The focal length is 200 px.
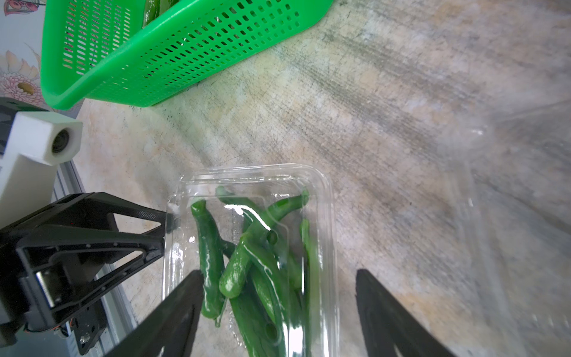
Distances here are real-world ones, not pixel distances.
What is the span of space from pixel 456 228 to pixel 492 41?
123 mm

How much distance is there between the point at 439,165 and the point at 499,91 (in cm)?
5.7

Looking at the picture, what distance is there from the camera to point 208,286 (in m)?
0.15

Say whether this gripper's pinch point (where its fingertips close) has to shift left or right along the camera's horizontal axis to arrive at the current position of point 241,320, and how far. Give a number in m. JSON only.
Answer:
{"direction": "left", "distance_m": 0.027}

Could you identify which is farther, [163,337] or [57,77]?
[57,77]

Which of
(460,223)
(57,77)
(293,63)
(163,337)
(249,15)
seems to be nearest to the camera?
(163,337)

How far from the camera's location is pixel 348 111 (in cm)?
17.4

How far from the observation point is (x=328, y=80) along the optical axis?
0.607 ft

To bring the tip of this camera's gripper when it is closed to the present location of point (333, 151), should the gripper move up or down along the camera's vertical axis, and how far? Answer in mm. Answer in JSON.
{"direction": "up", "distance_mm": 67}

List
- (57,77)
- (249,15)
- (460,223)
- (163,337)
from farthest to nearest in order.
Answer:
(57,77) → (249,15) → (460,223) → (163,337)

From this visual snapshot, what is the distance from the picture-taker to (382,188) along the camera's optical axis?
0.515 feet

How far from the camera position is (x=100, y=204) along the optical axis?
18.3cm

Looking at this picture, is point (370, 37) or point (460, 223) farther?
point (370, 37)

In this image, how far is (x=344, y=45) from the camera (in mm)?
182

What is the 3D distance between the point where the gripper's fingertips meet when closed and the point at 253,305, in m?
0.07

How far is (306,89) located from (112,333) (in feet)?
1.33

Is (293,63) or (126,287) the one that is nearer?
(293,63)

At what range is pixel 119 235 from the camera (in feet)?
0.51

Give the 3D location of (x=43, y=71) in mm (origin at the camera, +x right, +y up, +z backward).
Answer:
(-281, 110, -237)

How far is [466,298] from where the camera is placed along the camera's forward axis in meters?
0.13

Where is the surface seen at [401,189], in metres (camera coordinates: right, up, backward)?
(0.093, -0.013, -0.151)

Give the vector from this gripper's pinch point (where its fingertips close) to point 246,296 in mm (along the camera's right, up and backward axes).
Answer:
(-24, -35, -52)

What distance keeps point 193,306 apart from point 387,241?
13.6 centimetres

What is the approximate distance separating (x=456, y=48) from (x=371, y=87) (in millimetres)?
59

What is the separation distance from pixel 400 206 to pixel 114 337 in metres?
0.40

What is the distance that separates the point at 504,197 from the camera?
127 millimetres

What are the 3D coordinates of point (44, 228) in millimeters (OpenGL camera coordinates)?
(-162, -37, -138)
